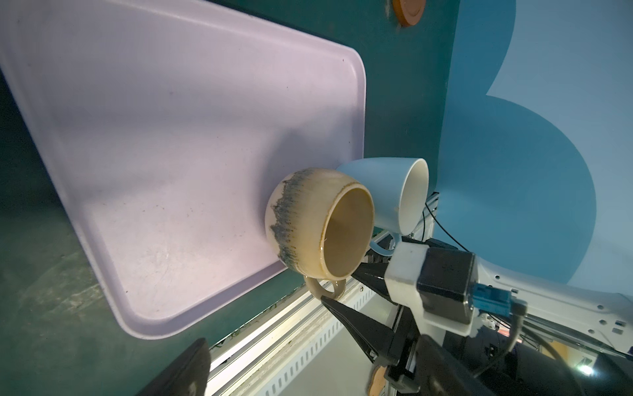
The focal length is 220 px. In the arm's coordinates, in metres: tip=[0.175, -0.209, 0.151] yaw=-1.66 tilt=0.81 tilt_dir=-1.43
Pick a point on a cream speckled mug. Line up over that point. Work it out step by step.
Cream speckled mug: pixel (319, 209)
Where the gripper would land: (191, 247)
Gap right in the picture ≈ 0.073 m
Gap up in the picture ≈ 0.031 m
Picture right, in the arm's axes = (cos(yaw), sin(yaw)) = (cos(-1.66), sin(-1.66)) = (-0.089, -0.996)
Picture up, in the arm's axes = (-sin(yaw), cos(yaw)) = (0.996, -0.089)
Move = gap right × picture right + gap up × picture up = 0.073 × (-0.089, -0.996) + 0.031 × (0.996, -0.089) = (0.024, -0.075) m
Goal = tip + move = (0.175, -0.209) + (0.024, -0.075) = (0.199, -0.284) m
Length of the move = √(0.024² + (-0.075)²) = 0.079 m
Lined up before moving (within 0.02 m)? 0.079 ≥ 0.02, so no
